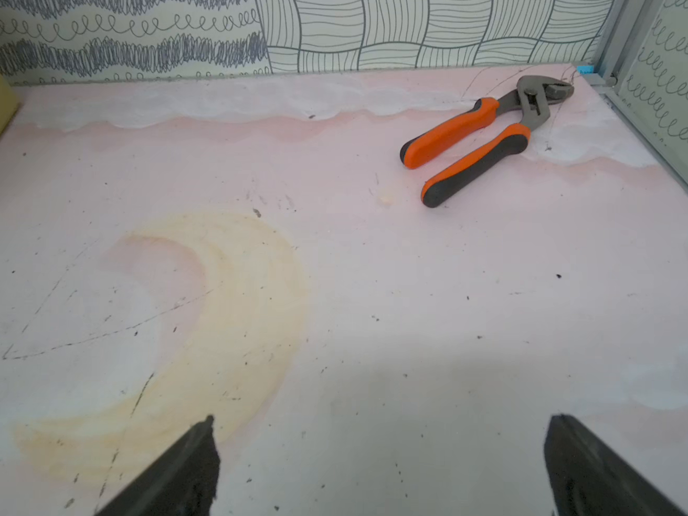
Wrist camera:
camera range to point (374, 324) (millimeters): 193
point (99, 99) z-depth (millimeters): 359
point (509, 287) distance from lens (millimeters): 198
measured depth of point (186, 323) (millimeters): 205
